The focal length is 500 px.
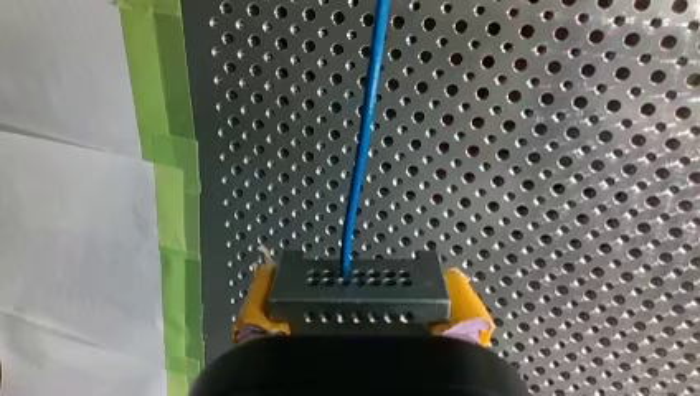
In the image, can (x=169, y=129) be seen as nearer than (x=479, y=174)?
No

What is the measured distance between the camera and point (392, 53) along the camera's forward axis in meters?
0.335

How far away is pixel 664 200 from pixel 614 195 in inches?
1.20

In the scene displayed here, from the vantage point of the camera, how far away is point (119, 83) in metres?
0.391

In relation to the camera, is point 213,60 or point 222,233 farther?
point 222,233

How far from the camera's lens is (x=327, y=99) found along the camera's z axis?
356mm

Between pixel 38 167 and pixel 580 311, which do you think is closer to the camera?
pixel 580 311

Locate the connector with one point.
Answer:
(359, 286)

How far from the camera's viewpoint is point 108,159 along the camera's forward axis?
0.427m

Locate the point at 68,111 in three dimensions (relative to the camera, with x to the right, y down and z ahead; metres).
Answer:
(-0.236, -0.084, 0.416)

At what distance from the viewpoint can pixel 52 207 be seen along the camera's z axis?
474 mm

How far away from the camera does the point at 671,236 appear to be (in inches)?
13.43

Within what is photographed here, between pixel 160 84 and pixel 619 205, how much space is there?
1.128 feet

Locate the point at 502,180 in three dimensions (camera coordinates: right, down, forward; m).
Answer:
(0.107, -0.022, 0.354)

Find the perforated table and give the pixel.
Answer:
(537, 165)

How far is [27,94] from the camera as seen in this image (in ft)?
1.383

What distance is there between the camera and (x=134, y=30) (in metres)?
0.369

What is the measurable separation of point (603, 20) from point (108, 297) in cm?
49.3
